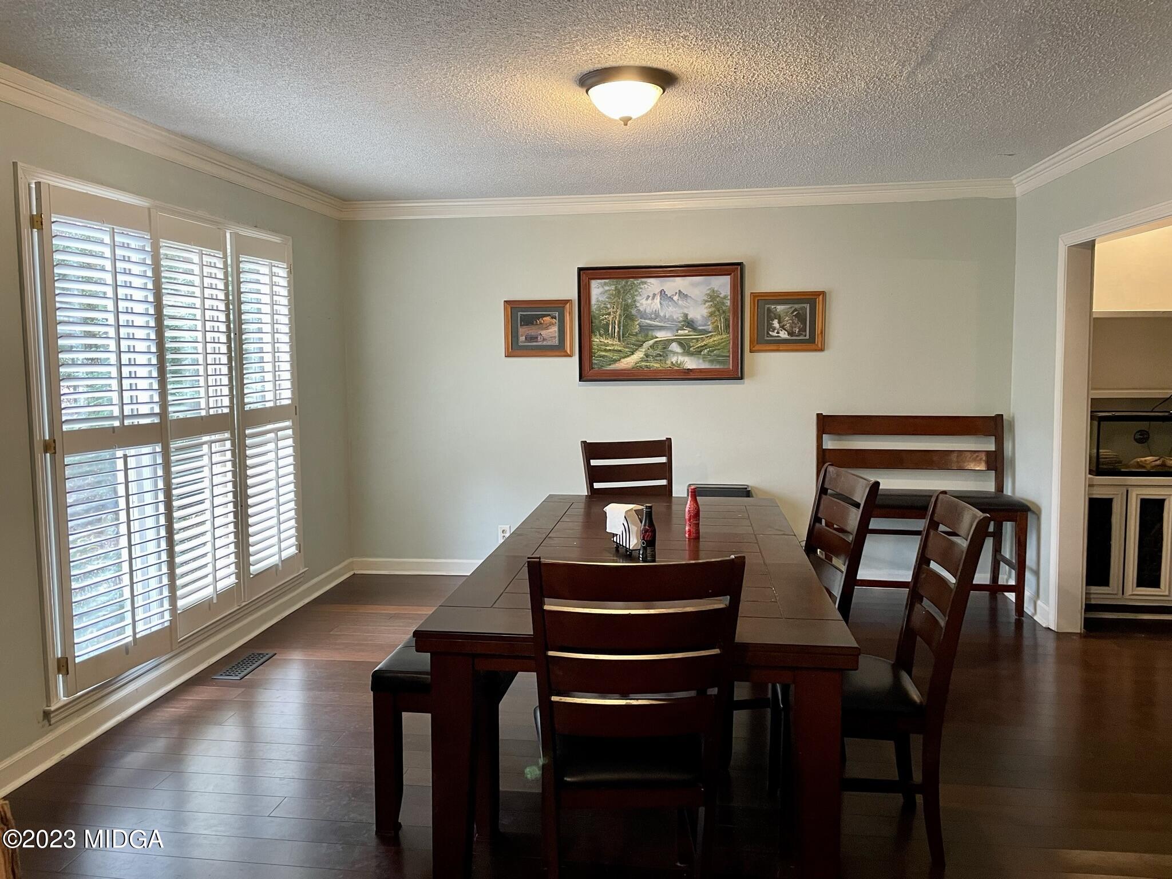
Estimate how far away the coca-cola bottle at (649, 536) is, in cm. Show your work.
Endpoints: (648, 504), (648, 562)
Physical size ≈ 18.8 cm
Apparent size = 562 - 504 = 58 px
Focal length ≈ 880 px
Depth = focal length * physical size / apparent size = 880 * 18.8 / 58 = 285.2 cm
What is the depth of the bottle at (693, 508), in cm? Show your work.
Endpoints: (692, 484), (692, 539)
Physical size ≈ 19.9 cm
Apparent size = 539 - 484 = 55 px
Depth = focal length * physical size / apparent size = 880 * 19.9 / 55 = 318.4 cm
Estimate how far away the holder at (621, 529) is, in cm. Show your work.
Endpoints: (626, 503), (627, 553)
Physical size ≈ 17.7 cm
Apparent size = sqrt((627 - 626)^2 + (553 - 503)^2) = 50 px
Depth = focal length * physical size / apparent size = 880 * 17.7 / 50 = 311.5 cm
